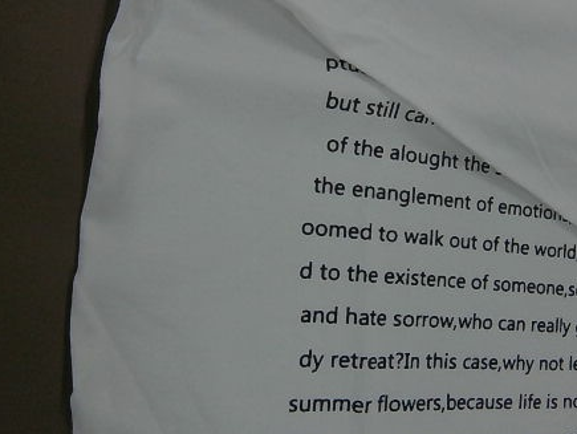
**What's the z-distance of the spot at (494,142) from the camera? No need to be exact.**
35 cm

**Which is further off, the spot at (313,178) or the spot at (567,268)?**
the spot at (567,268)

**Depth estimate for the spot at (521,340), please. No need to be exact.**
36 cm

